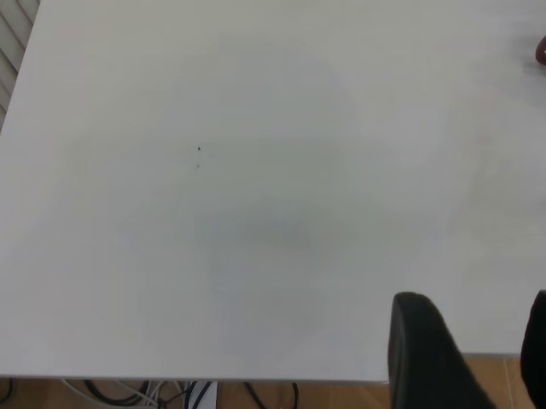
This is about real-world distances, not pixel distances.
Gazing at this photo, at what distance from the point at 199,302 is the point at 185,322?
0.071 feet

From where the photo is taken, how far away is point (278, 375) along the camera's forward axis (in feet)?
1.459

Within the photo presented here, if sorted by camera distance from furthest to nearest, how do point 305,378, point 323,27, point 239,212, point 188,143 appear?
point 323,27, point 188,143, point 239,212, point 305,378

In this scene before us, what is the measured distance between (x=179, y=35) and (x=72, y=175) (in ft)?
0.706

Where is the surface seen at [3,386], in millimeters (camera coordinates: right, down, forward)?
(-544, 349, 1044)

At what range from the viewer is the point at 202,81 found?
1.950 feet

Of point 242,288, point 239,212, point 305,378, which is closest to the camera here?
point 305,378

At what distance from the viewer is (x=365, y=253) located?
1.613 ft

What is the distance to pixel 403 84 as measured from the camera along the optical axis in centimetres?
58.2

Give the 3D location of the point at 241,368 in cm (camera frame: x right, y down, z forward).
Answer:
(-3.2, 13.5, 44.8)

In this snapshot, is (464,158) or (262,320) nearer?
(262,320)

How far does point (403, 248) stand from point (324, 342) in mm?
117

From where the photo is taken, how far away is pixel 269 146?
552mm

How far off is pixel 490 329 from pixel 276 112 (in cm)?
30.2

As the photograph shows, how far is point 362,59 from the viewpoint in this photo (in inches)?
23.69

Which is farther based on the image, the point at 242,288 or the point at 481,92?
the point at 481,92

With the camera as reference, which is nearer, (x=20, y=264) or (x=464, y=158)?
(x=20, y=264)

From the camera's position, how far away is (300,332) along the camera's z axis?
46.0 centimetres

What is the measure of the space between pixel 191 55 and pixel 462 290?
0.393m

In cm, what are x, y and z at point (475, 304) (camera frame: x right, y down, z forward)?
(17.4, 8.3, 46.7)

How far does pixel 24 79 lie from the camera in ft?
1.982

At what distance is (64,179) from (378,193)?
0.320 metres

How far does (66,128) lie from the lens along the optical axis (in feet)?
1.872
